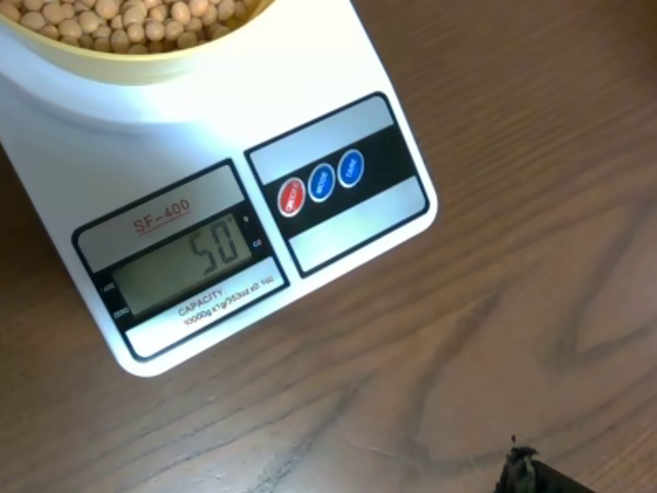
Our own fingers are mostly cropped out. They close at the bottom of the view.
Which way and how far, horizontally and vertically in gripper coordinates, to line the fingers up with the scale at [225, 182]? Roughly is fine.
0.01 meters left / 0.02 meters up.

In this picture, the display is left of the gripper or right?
Left.

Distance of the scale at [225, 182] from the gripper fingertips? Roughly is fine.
0.14 meters.

